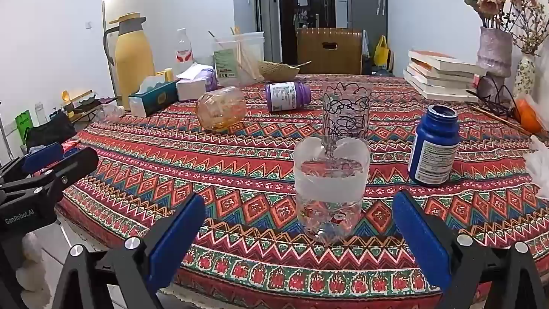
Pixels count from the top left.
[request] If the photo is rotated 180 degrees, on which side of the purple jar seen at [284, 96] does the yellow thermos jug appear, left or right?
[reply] Right
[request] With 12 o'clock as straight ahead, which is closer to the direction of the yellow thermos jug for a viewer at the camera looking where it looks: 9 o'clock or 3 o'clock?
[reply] 9 o'clock
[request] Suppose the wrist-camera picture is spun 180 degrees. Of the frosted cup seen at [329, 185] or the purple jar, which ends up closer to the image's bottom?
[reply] The purple jar
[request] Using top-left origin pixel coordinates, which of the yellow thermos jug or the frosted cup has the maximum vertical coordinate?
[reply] The frosted cup
